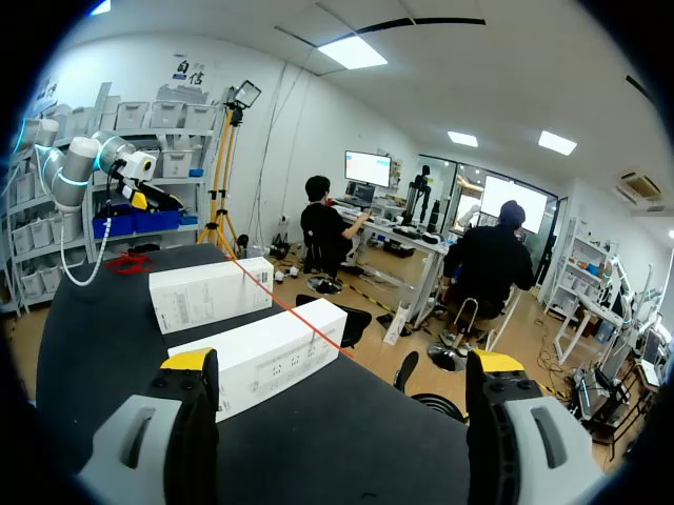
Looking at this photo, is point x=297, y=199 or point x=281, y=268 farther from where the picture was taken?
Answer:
point x=297, y=199
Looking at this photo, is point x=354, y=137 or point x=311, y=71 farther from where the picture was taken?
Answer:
point x=354, y=137
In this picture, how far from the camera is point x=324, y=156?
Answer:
3.18 m
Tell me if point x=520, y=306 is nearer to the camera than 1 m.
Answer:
no
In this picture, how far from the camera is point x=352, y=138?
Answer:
3.46 m
